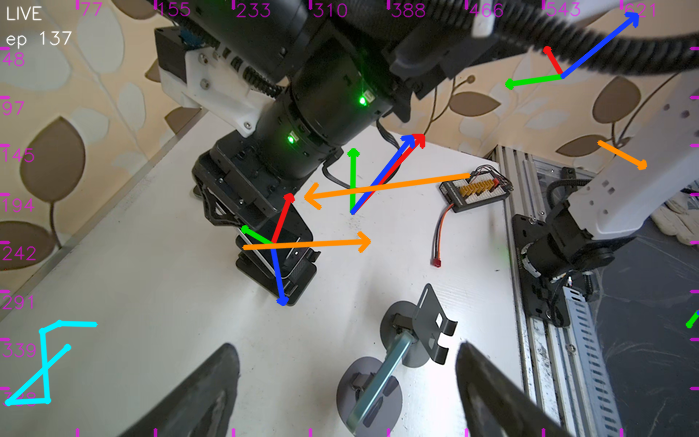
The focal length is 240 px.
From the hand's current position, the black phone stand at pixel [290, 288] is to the left.
